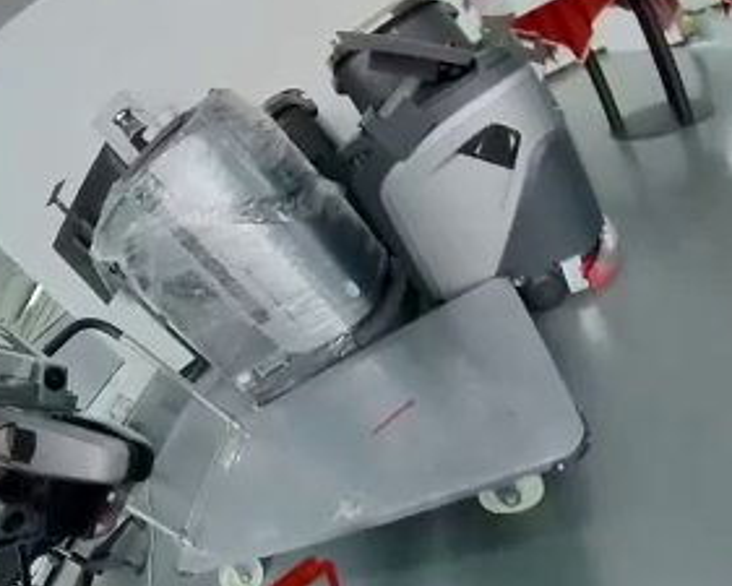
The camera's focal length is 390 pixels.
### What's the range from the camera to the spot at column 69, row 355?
around 326.4 cm

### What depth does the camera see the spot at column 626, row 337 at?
around 88.9 cm

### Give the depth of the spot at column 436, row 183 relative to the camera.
around 101.2 cm

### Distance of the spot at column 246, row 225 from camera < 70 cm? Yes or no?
no

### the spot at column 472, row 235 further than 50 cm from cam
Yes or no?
yes

